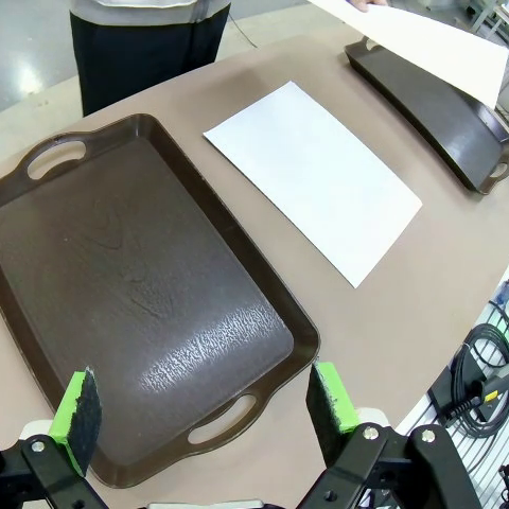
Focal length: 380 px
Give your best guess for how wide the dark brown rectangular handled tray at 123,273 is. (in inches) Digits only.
11.3
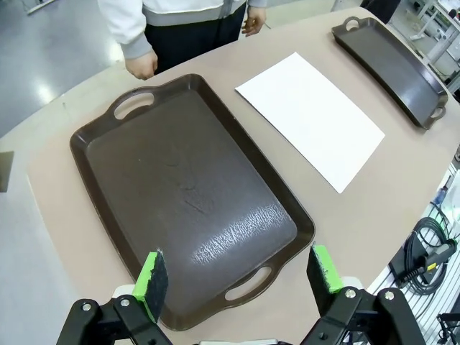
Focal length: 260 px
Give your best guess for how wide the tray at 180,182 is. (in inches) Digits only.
11.3
